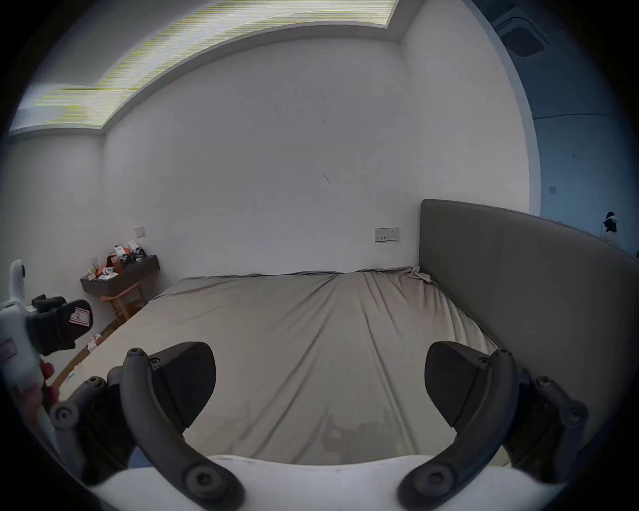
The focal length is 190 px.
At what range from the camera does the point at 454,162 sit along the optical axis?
37.07 inches

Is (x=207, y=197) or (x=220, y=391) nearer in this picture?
(x=220, y=391)

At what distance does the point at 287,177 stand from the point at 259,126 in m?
0.426

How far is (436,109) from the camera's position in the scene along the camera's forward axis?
937 mm

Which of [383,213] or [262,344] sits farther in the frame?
[383,213]

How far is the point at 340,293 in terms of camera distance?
106.4 centimetres

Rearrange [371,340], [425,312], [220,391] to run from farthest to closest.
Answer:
[425,312] > [371,340] > [220,391]

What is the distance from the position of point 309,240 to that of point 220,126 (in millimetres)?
1080

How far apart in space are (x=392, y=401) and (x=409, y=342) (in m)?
0.270

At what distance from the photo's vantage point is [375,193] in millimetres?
1185

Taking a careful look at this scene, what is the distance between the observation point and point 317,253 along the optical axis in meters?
1.326

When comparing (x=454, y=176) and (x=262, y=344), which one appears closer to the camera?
(x=262, y=344)

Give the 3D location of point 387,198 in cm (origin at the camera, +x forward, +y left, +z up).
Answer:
(119.4, -46.1, 38.8)

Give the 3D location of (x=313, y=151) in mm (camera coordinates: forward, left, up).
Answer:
(1108, 41, 680)

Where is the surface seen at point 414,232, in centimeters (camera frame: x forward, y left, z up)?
(125.7, -69.2, 17.2)

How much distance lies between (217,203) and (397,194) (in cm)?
127.6

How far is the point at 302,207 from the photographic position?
4.031 ft

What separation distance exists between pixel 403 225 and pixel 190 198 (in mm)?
1604

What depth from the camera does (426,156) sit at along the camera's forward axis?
42.30 inches

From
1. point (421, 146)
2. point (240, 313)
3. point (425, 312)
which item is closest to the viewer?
point (425, 312)

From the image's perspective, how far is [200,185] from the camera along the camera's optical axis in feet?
3.849

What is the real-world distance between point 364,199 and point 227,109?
1201mm

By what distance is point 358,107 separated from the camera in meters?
0.998
